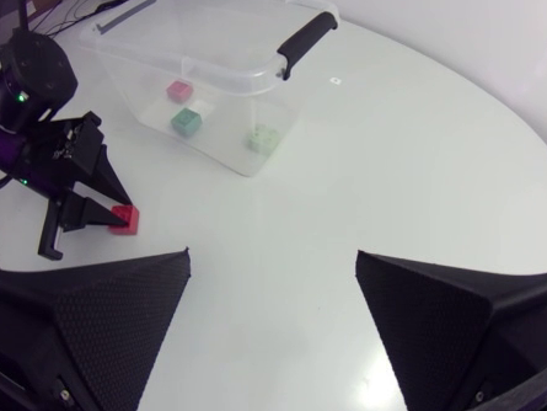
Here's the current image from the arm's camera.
Is it the spot at (59, 148) or the spot at (124, 281) that's farther from the camera?
Answer: The spot at (59, 148).
Can the camera see the pink brick right now? (yes/no)
Answer: Yes.
Figure out the depth difference between the spot at (116, 137) and the closer green brick near (186, 122)
Use cm.
Answer: Approximately 6.3 centimetres.
Tell me the distance from the viewpoint to the spot at (122, 204). Use cm.
Answer: Approximately 32.8 centimetres.
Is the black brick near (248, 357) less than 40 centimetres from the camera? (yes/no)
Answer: No black brick visible.
